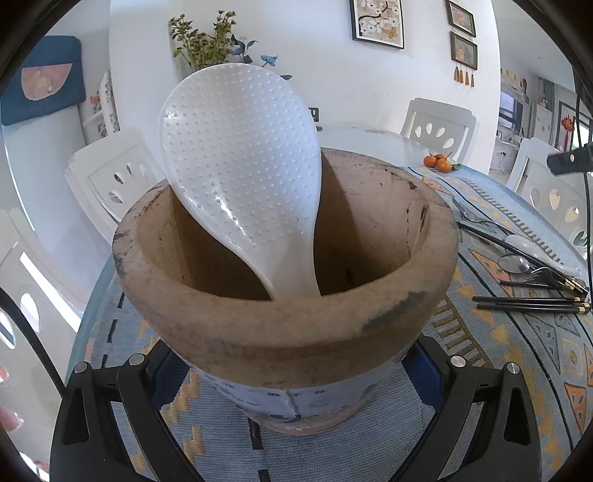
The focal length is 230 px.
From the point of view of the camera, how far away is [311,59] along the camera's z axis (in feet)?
2.24

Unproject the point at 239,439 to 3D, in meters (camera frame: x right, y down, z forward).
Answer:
(-0.032, 0.113, 0.097)

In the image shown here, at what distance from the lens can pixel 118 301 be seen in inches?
6.99

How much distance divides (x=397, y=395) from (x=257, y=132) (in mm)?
165

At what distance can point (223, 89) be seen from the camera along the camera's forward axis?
7.5 cm

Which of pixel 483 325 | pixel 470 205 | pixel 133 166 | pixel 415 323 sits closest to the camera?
pixel 415 323

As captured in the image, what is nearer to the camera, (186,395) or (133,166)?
(186,395)

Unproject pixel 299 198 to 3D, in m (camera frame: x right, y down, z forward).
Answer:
(0.002, -0.021, 0.093)

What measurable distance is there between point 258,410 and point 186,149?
0.10 m

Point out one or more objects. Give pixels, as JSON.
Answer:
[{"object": "pot", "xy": [285, 326]}]

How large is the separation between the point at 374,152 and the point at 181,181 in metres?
0.56

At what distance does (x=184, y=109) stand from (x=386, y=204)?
0.09 m

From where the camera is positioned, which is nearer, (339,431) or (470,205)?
(339,431)

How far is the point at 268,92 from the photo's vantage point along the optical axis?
8.0 centimetres

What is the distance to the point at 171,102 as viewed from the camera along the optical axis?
0.07 meters

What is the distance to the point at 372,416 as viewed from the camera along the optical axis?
10.4 centimetres

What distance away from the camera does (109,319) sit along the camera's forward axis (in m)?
0.16

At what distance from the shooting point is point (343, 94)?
0.80 metres
